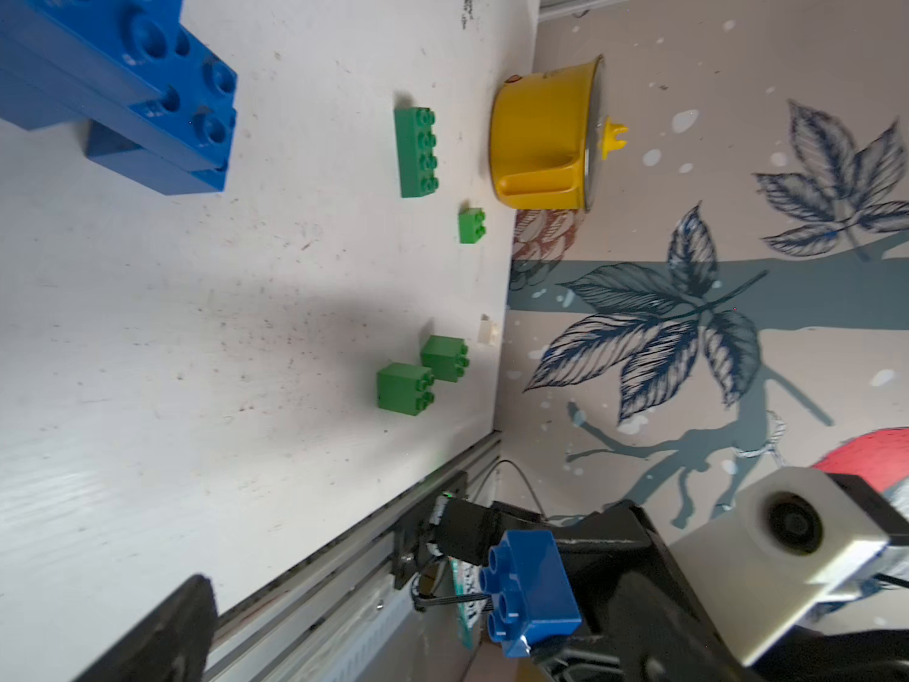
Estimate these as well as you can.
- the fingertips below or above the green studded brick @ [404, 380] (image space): below
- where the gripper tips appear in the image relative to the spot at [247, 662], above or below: above
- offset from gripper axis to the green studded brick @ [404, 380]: 0.6 cm left, then 8.5 cm down
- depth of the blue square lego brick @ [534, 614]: 14.1 cm
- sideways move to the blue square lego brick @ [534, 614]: 4.2 cm right
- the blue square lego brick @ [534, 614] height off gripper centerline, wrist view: 5.0 cm down
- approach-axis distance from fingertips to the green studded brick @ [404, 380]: 24.1 cm
